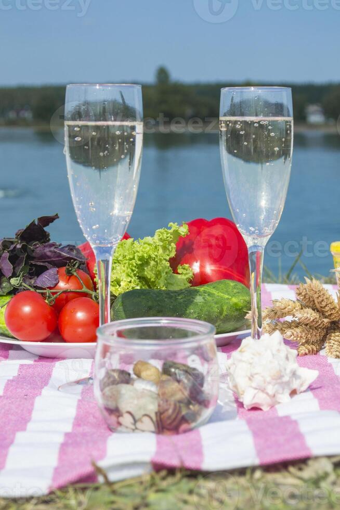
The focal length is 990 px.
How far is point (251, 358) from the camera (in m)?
0.738
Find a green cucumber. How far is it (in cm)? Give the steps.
Pixel: (189, 304)
Endpoints: (112, 305), (249, 304)
Size in pixels = sqrt((249 - 112)**2 + (305 - 304)**2) = 137 px
Actual size ~ 12.5 cm
Distance from the camera = focal length * actual size / size in pixels = 990 * 12.5 / 137 = 90.3 cm
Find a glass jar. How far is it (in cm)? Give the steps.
Pixel: (156, 374)
Endpoints: (94, 378), (217, 370)
Size in pixels = sqrt((217 - 94)**2 + (378 - 370)**2) = 123 px
Actual size ~ 8.5 cm
Distance from the camera = focal length * actual size / size in pixels = 990 * 8.5 / 123 = 68.4 cm
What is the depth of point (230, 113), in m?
0.778
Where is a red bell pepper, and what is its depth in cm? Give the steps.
Pixel: (213, 252)
Endpoints: (179, 239), (248, 266)
Size in pixels = sqrt((248 - 179)**2 + (266 - 239)**2) = 74 px
Actual size ~ 7.8 cm
Distance from the camera = focal length * actual size / size in pixels = 990 * 7.8 / 74 = 104.4 cm
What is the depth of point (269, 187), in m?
0.775
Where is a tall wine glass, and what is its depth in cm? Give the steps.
Pixel: (257, 168)
Endpoints: (257, 87), (257, 336)
Size in pixels = 336 - 87 = 249 px
Actual size ~ 19.6 cm
Distance from the camera = focal length * actual size / size in pixels = 990 * 19.6 / 249 = 77.9 cm
